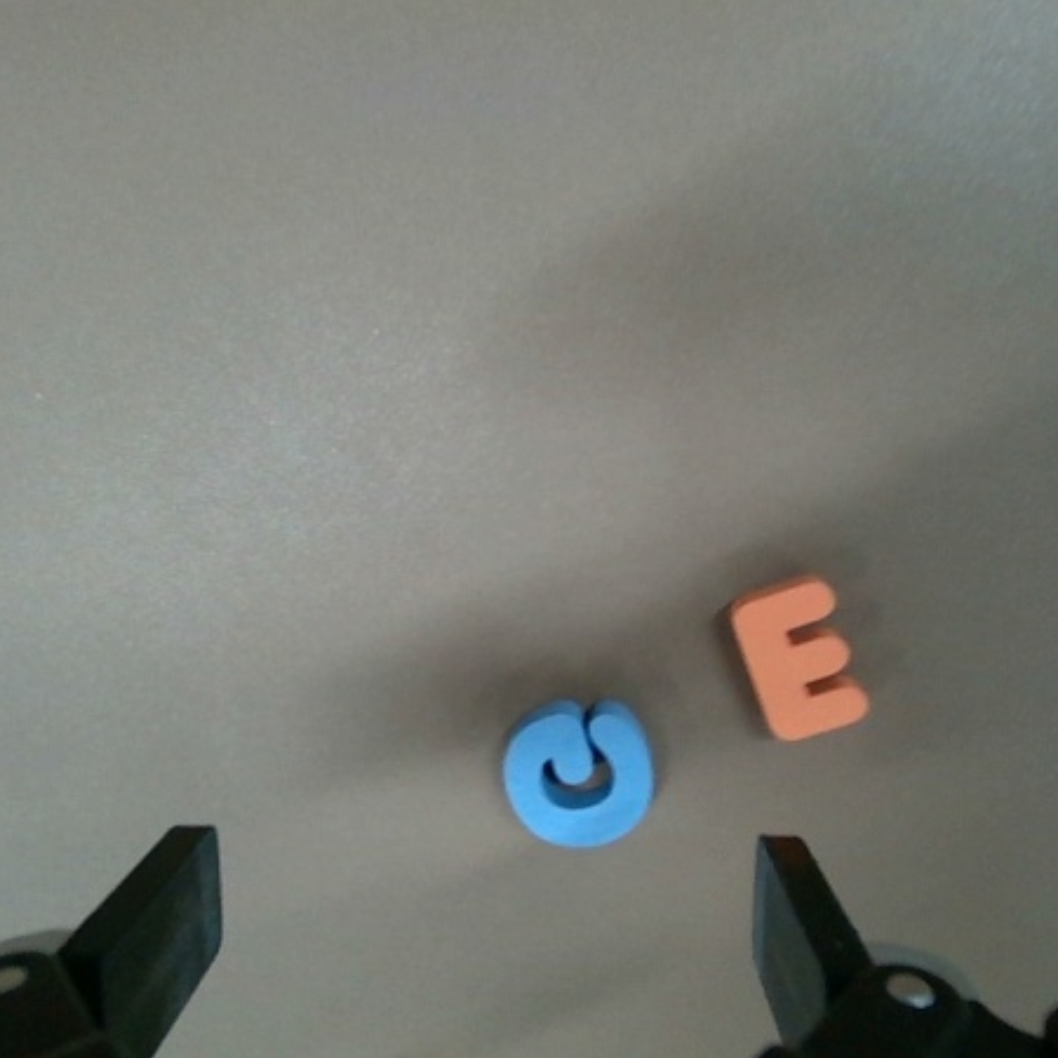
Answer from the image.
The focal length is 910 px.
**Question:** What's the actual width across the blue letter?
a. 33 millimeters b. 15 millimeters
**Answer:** a

